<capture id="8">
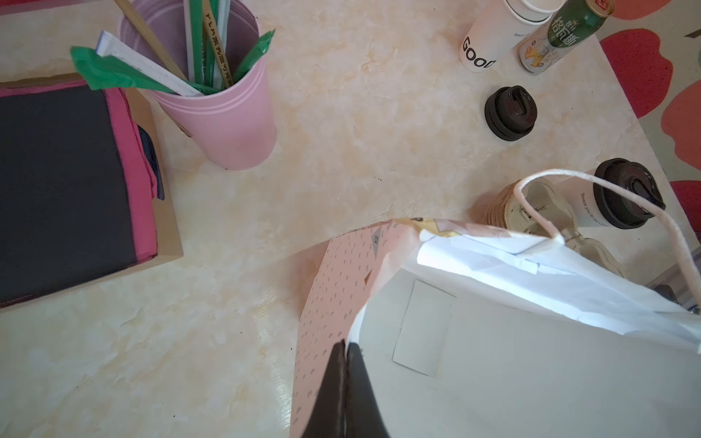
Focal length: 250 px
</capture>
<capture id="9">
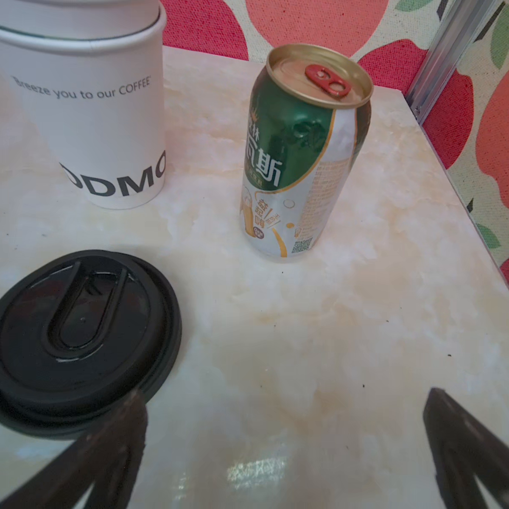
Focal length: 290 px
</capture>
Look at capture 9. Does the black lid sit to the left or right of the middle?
Left

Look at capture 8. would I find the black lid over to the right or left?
Right

